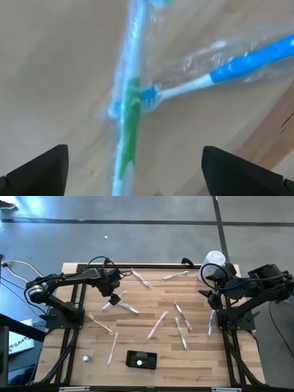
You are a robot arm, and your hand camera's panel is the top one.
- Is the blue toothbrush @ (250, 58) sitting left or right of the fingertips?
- right
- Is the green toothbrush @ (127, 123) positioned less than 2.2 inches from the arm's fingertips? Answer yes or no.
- yes
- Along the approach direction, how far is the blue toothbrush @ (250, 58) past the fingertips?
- about 5.3 centimeters
